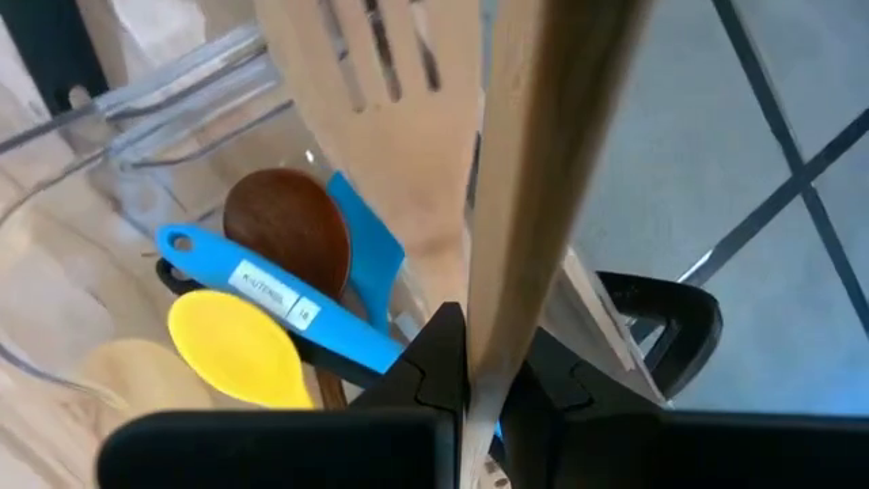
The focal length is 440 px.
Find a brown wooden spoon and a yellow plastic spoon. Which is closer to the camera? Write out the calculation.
Brown wooden spoon: pixel (281, 215), depth: about 20.1 cm
Yellow plastic spoon: pixel (234, 345), depth: about 18.0 cm
Compare the depths: 18.0 < 20.1
Answer: yellow plastic spoon
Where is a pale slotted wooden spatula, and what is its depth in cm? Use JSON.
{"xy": [397, 133], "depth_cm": 13.8}
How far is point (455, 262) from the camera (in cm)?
16.7
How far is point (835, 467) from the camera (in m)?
0.035
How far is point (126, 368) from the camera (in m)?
0.209
